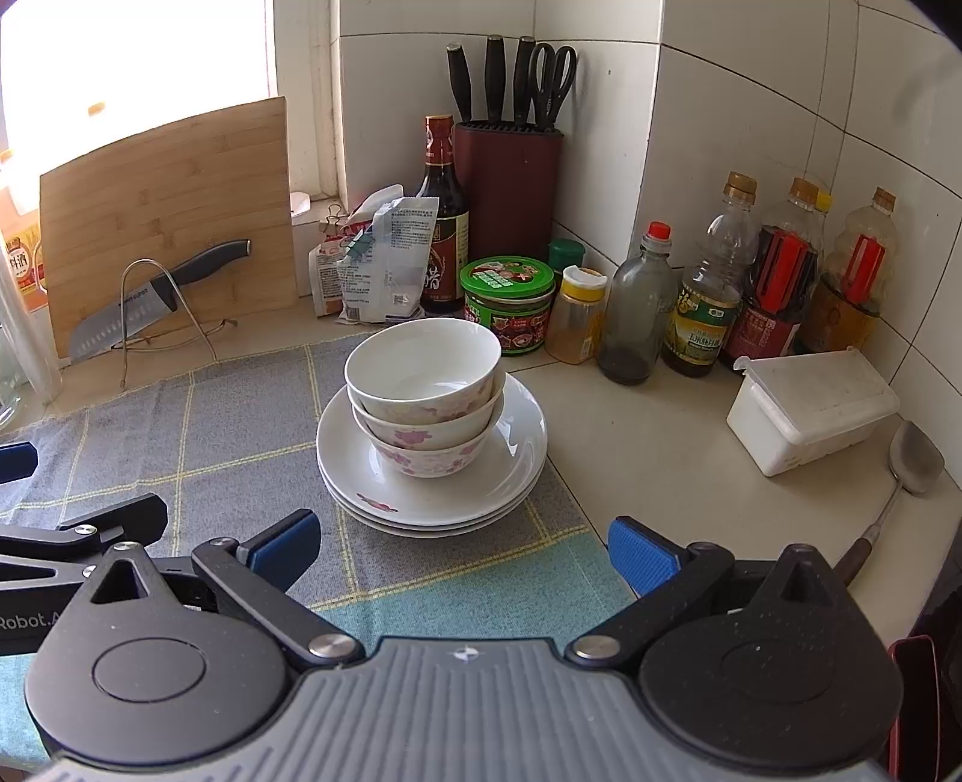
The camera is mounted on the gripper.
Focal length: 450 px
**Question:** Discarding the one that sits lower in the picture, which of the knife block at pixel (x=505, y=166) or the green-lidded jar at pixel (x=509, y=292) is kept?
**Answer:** The knife block.

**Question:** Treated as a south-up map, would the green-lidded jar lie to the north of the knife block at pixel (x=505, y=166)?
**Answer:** Yes.

